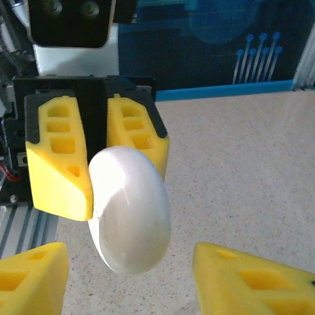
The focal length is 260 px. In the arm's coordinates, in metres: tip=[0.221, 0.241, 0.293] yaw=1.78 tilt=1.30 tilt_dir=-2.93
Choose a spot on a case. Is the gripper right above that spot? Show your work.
Case: at (128, 210)
Spot straight below the gripper: (130, 255)
Gap right in the picture ≈ 0.000 m
Gap up in the picture ≈ 0.004 m
Picture right, in the arm's axes = (cos(yaw), sin(yaw)) = (cos(1.78), sin(1.78)) = (-0.208, 0.978)
Picture up, in the arm's axes = (-sin(yaw), cos(yaw)) = (-0.978, -0.208)
Move = gap right × picture right + gap up × picture up = 0.000 × (-0.208, 0.978) + 0.004 × (-0.978, -0.208) = (-0.004, -0.001) m
Target = tip + move = (0.221, 0.241) + (-0.004, -0.001) = (0.217, 0.240) m
Length of the move = √((-0.004)² + (-0.001)²) = 0.004 m
Lined up (within 0.02 m)? 0.004 < 0.02, so yes
